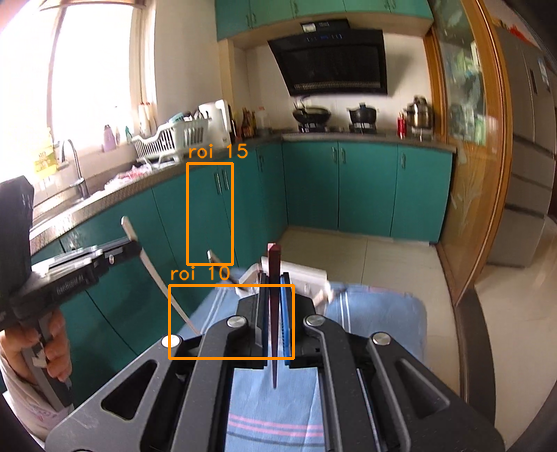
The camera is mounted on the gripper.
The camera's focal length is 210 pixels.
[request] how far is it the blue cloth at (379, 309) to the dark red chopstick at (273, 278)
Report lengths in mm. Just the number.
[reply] 408
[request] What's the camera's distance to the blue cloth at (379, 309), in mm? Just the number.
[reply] 414
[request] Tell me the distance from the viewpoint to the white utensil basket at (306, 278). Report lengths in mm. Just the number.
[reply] 341
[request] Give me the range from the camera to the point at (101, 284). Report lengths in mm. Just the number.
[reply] 473
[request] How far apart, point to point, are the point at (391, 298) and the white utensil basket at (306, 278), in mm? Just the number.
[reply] 257
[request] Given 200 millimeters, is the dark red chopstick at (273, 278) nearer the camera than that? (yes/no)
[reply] yes
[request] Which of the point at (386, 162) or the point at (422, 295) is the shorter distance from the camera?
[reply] point at (422, 295)
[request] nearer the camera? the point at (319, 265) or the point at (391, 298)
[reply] point at (391, 298)
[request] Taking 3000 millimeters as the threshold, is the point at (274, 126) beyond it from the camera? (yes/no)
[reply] no
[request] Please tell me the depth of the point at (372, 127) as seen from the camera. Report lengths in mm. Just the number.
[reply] 1372
